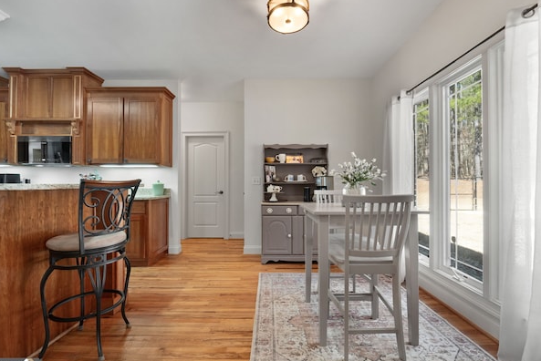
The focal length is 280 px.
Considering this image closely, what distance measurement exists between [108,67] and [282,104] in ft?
8.33

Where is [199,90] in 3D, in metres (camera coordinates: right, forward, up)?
(-1.24, 4.96, 1.57)

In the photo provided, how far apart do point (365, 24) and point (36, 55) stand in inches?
159

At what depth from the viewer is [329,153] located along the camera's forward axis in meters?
4.44

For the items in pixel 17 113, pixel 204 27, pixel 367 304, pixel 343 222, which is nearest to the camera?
pixel 343 222

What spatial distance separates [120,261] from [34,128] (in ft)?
9.82

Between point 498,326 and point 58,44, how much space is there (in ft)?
16.4

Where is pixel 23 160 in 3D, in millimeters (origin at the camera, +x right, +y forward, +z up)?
(-3470, 4003, 275)

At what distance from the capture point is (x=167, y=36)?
10.3ft

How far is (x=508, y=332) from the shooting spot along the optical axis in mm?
1600

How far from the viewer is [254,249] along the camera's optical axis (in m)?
4.38

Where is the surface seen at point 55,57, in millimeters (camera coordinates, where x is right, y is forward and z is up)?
(-2797, 3713, 1595)

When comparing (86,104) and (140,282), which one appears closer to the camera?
(140,282)

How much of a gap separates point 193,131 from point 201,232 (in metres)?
2.04

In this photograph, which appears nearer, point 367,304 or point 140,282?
point 367,304

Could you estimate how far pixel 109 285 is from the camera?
7.67 ft

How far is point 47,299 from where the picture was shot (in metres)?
1.90

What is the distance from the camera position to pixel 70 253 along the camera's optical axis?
1.69m

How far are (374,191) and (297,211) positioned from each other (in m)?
1.27

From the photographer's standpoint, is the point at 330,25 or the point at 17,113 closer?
the point at 330,25

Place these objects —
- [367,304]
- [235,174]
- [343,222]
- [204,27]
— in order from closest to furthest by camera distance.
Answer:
[343,222], [367,304], [204,27], [235,174]

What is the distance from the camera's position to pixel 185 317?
229cm

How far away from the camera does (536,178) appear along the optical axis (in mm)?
1477
